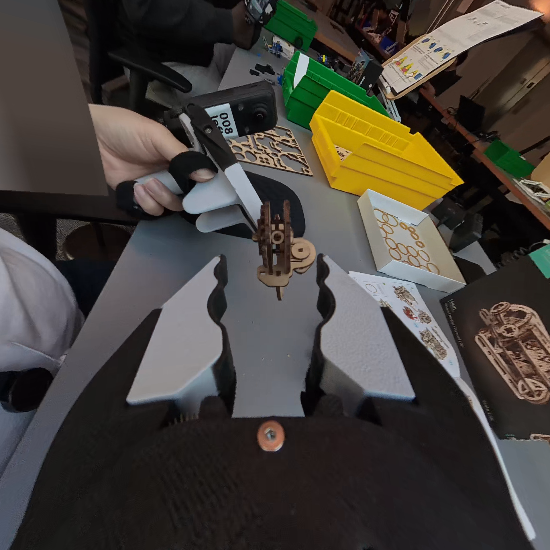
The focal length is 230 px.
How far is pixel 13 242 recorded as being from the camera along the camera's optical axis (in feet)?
0.714

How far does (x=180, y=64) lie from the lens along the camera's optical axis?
0.823m

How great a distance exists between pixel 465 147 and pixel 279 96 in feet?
6.897

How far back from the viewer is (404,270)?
0.375 metres

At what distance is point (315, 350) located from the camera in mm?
76

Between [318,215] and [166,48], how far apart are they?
2.867ft

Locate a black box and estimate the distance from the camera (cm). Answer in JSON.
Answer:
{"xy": [506, 342], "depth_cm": 29.9}

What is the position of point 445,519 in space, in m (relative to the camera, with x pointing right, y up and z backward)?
(0.029, -0.042, -0.039)

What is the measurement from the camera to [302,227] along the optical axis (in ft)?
1.136

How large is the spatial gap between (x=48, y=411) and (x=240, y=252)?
210 millimetres

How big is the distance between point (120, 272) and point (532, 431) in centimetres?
46.9

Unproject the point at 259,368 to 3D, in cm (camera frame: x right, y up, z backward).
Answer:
(-1.5, -9.0, -22.2)

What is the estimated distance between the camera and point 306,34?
3.762 feet

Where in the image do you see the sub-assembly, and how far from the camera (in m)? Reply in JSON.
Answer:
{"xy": [276, 247], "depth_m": 0.148}

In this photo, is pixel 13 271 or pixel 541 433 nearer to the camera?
pixel 13 271

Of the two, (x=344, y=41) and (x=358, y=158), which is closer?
(x=358, y=158)

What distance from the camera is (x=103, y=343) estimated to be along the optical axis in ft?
0.607

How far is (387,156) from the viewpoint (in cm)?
41.9

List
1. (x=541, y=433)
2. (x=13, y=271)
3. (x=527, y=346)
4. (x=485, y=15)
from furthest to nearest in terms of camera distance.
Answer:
1. (x=485, y=15)
2. (x=527, y=346)
3. (x=541, y=433)
4. (x=13, y=271)

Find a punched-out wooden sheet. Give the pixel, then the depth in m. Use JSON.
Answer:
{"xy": [273, 149], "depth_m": 0.468}
